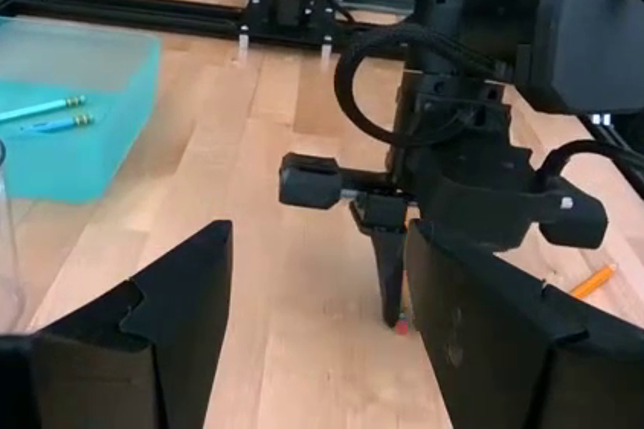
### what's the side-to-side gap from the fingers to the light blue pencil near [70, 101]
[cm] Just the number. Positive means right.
-21.1

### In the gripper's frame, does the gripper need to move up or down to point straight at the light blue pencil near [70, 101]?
down

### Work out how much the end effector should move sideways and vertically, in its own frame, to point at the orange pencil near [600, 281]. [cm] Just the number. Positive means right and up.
(22.4, -15.0)

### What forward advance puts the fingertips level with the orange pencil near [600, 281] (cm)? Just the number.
20.9

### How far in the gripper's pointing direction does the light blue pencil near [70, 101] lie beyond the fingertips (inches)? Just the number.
14.5

